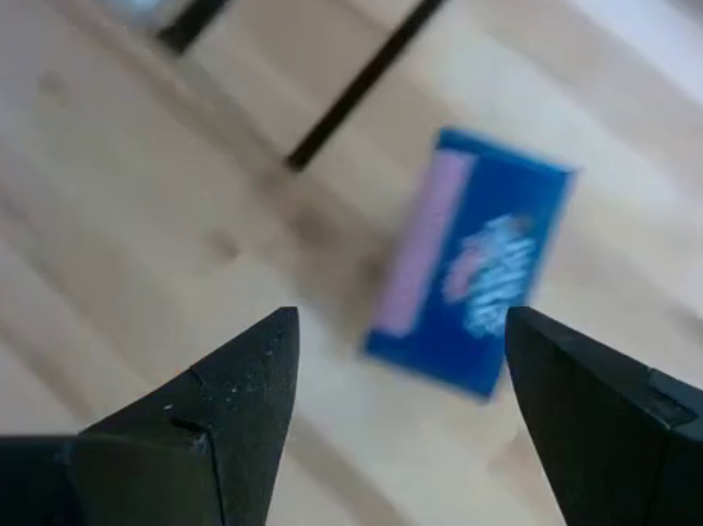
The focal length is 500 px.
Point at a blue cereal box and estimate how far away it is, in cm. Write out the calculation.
Pixel: (494, 192)
Opposite edges: (428, 374), (509, 150)
Apparent size = √((509 − 428)² + (374 − 150)²) = 238 px
True size ≈ 6.9 cm
Depth = focal length × true size / apparent size = 500 × 6.9 / 238 = 14.5 cm
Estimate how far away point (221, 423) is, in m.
0.063
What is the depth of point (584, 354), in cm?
8.1
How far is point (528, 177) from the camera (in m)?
0.143
